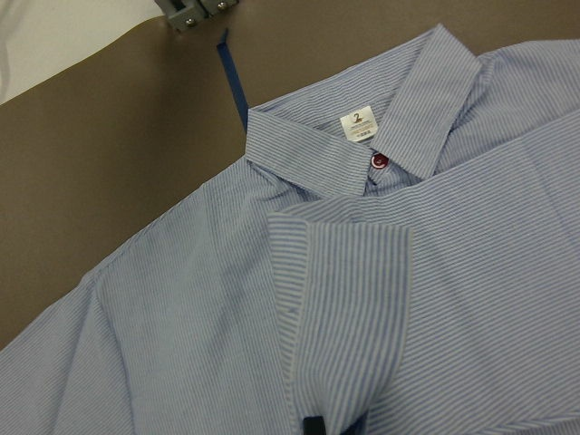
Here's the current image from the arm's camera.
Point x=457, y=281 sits 29.4 cm from the camera.
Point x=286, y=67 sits 36.2 cm from the camera.
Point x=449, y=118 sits 30.7 cm from the camera.
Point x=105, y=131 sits 40.0 cm from the camera.
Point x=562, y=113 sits 29.4 cm from the camera.
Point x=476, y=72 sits 30.5 cm from the camera.
